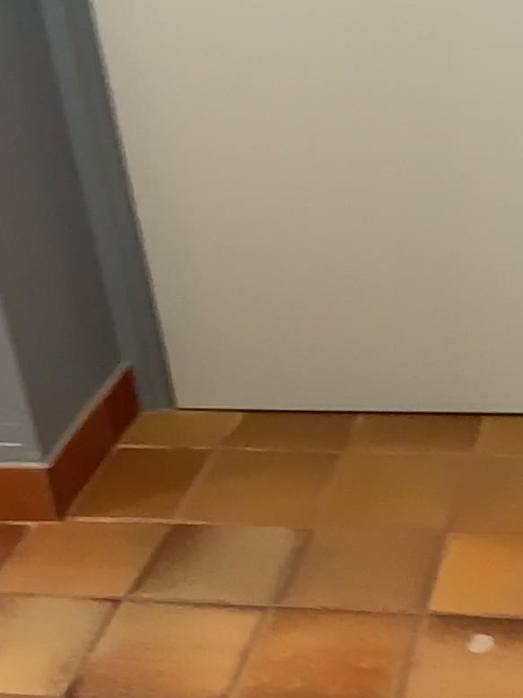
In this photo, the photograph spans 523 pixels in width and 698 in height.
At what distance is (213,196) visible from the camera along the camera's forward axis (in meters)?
2.70

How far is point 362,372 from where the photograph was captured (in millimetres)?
2764

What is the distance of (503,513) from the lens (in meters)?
2.41

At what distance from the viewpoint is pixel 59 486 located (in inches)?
105

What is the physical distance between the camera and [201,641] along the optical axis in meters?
2.23

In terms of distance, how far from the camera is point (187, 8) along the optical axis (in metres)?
2.54

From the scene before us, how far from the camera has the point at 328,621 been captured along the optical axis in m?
2.22

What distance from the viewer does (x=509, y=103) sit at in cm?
244

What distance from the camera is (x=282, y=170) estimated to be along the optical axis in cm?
263
